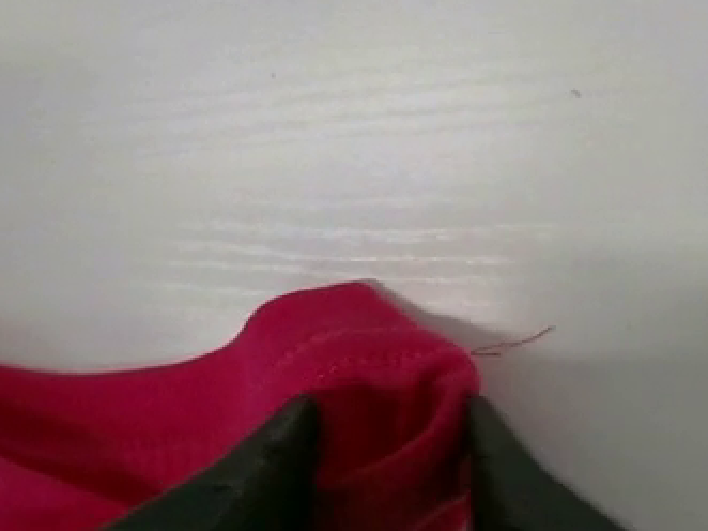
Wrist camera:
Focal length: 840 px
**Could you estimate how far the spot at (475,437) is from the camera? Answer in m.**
Estimated at 0.122 meters.

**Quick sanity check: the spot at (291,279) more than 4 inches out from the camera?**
Yes

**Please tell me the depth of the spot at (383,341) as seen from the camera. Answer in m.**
It's about 0.151 meters away.

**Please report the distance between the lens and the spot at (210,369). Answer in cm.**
Depth: 17.6 centimeters.

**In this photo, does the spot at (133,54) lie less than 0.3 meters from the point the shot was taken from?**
Yes

